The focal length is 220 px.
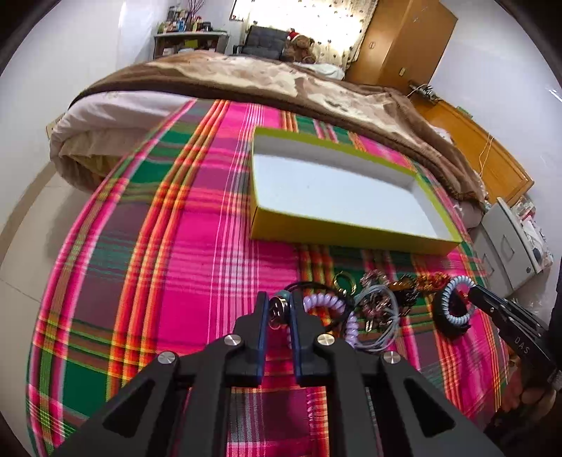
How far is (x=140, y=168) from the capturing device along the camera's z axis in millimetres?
182

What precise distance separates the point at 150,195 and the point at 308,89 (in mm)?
1044

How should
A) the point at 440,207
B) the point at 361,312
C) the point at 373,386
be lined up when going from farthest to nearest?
1. the point at 440,207
2. the point at 361,312
3. the point at 373,386

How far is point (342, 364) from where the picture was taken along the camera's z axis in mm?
64

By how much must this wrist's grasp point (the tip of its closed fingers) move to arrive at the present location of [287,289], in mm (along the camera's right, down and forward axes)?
(8, 0, 23)

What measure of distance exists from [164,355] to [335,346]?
0.07 metres

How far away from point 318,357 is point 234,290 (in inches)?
3.28

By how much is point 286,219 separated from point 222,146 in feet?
0.51

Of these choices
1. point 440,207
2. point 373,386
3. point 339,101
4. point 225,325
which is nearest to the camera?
point 373,386

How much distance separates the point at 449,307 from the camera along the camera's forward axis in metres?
0.18

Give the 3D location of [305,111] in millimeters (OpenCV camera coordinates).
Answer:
(70, -329, 474)

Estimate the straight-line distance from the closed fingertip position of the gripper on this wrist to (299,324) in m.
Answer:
0.04

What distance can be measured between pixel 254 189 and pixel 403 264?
17.1 cm

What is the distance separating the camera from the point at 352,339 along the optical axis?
13.2cm

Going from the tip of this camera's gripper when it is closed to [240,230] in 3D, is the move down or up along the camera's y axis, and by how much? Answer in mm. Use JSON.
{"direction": "up", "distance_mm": 45}

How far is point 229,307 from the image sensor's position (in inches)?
5.29

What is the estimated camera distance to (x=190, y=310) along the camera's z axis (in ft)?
0.41

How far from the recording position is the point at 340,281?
0.557 feet

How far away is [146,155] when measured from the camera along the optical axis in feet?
0.64

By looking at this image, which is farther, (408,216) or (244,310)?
(408,216)

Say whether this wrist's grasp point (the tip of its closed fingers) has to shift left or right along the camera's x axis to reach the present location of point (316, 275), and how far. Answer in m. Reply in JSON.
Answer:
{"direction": "right", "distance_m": 0.031}

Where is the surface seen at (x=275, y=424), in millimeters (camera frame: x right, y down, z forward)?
(-1, 108, 94)

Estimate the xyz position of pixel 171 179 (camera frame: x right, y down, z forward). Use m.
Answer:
(-0.103, -0.060, 0.185)

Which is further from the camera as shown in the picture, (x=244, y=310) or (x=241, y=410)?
(x=244, y=310)

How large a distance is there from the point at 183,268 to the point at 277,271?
0.07m

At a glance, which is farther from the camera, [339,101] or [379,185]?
[339,101]

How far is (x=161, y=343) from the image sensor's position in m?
0.11
